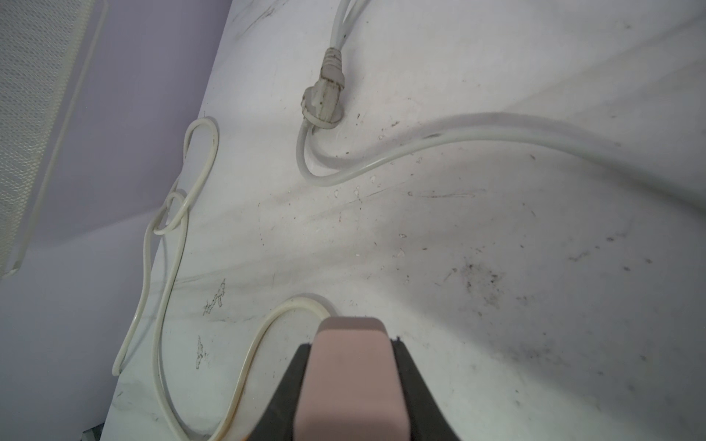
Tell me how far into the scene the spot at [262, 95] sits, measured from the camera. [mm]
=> approximately 285mm
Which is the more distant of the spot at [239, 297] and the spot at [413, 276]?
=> the spot at [239, 297]
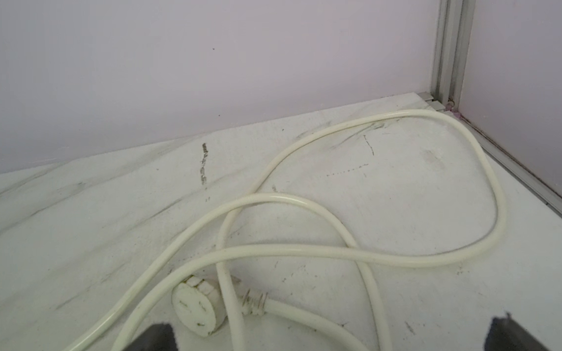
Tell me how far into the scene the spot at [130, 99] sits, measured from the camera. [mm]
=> approximately 403mm
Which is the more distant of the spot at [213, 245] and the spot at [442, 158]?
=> the spot at [442, 158]
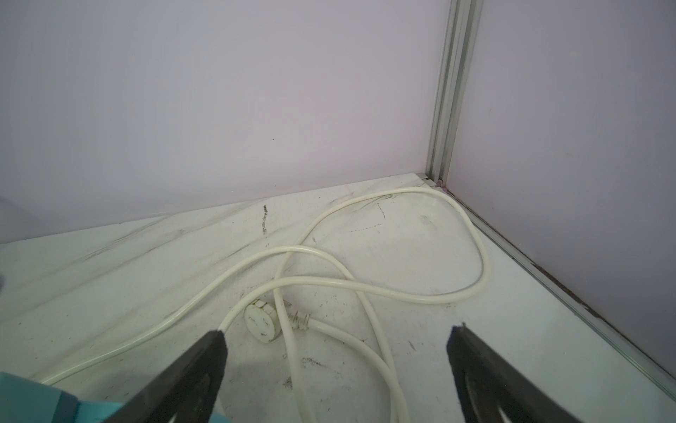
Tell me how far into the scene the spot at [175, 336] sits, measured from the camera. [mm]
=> approximately 216mm
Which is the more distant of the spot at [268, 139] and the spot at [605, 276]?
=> the spot at [268, 139]
